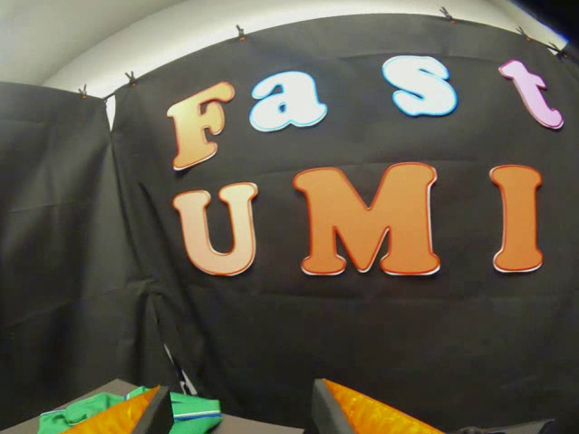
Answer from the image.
How far away does the spot at (455,375) sit from the point where this was shot?
~61.5 cm
How far away does the spot at (411,231) sit from the point where this was shot?
~69.7 cm
How far away does the spot at (366,361) sit from the point where this was shot?
~71.7 cm
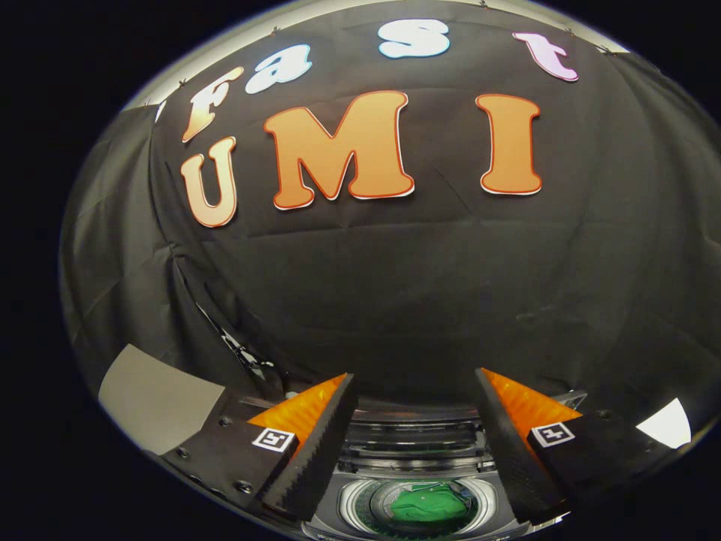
How far away does the spot at (327,242) sit from the point where this was shot?
~64.1 cm
How far away does the spot at (438,228) sit from the point where this was shot?
~55.2 cm
How far away does the spot at (391,255) sit from the point where this was shot?
~61.3 cm
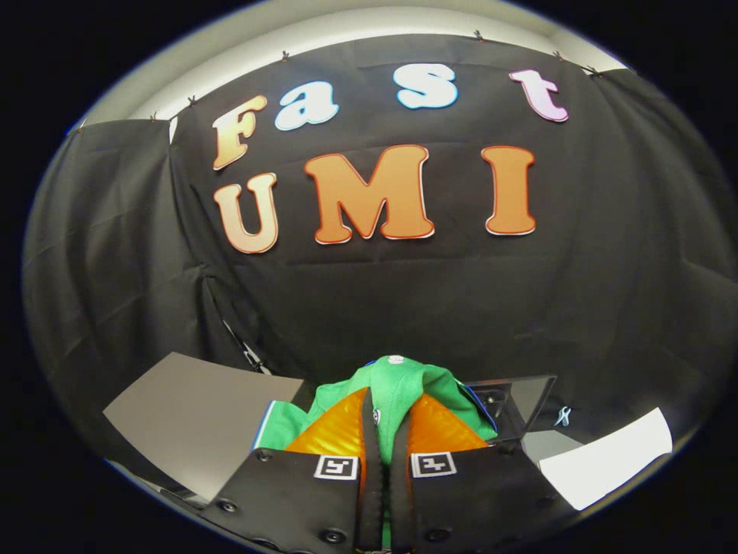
How far away does the green garment located at (394,388) sit from the point where this was shot?
~11.5 cm
How far away does the black cloth wall located at (425,308) sit from the point where this was shot?
~77.2 cm
How far away does the spot at (443,422) sit from the point where this was shot?
~8.9 cm
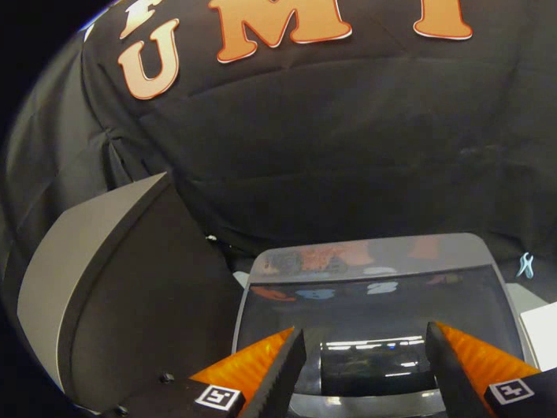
How far away does the spot at (179,223) sit from the point where this was shot?
~34.1 cm
How far away does the spot at (484,389) sit from the point where this was shot?
~4.5 cm
How far away does the spot at (235,117) sit from the point where this was shot?
~73.3 cm
